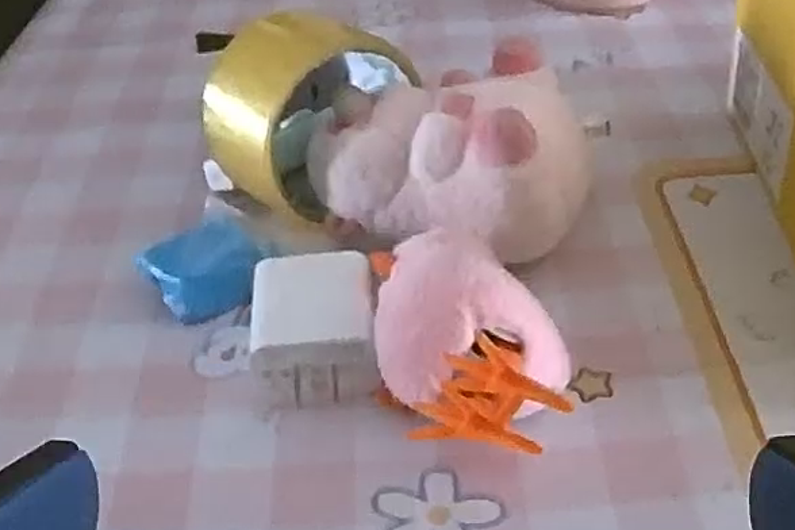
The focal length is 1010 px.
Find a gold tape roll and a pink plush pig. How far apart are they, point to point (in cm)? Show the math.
Gold tape roll: at (261, 73), depth ≈ 38.4 cm
Pink plush pig: at (487, 158), depth ≈ 36.2 cm
Offset in the image plane ≈ 9.2 cm
Depth offset = 38.4 - 36.2 = 2.2 cm
Total distance = sqrt(offset in the image plane^2 + depth offset^2) = sqrt(9.2^2 + 2.2^2) = 9.5 cm
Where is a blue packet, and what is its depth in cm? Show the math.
Position in the image: (202, 269)
Edges: (160, 292), (261, 244)
Span in pixels = sqrt((261 - 160)^2 + (292 - 244)^2) = 112 px
True span ≈ 4.4 cm
Distance from the camera = focal length * true span / span in pixels = 1010 * 4.4 / 112 = 39.7 cm
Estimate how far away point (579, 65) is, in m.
0.546
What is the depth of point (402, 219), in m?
0.383
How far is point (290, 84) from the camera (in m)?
0.376
